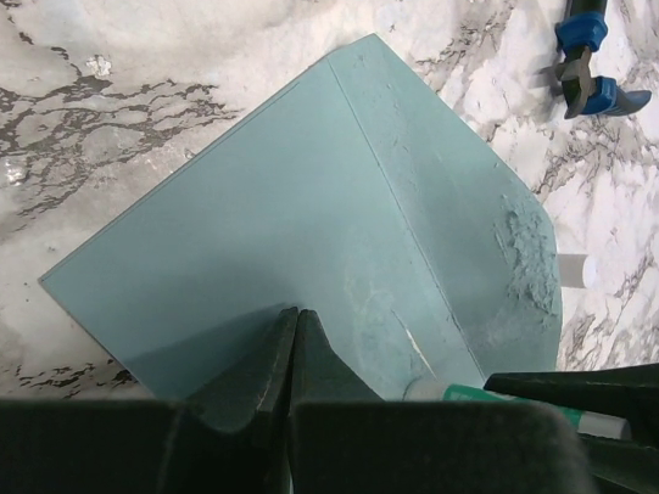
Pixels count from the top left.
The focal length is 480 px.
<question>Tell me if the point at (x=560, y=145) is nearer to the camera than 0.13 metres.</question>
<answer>No</answer>
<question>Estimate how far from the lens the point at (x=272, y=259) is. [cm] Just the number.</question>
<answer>14.7</answer>
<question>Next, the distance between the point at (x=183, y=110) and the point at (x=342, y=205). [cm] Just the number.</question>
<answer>6.2</answer>
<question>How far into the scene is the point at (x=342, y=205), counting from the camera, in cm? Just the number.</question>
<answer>16.6</answer>
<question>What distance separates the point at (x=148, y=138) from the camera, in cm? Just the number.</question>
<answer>12.1</answer>
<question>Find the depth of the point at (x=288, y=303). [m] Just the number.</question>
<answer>0.151</answer>
